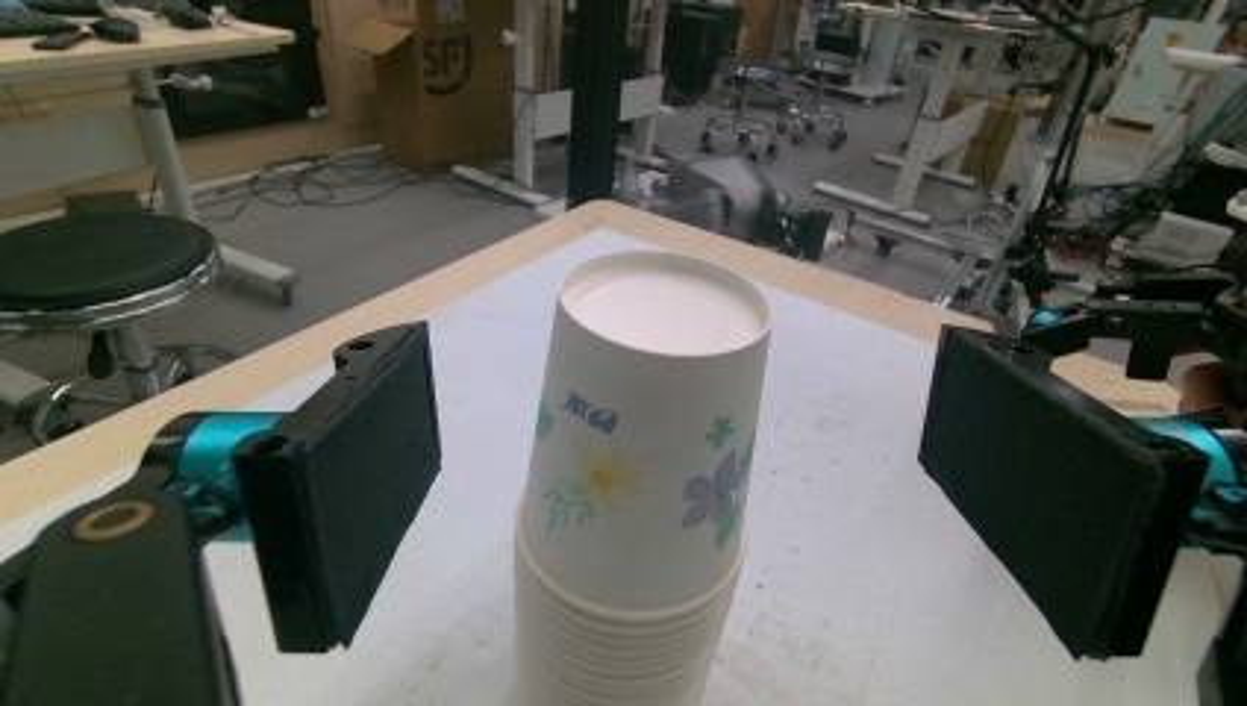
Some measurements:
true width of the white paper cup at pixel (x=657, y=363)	2 inches.
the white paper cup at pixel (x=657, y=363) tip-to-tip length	4 inches.
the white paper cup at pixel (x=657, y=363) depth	5 inches.
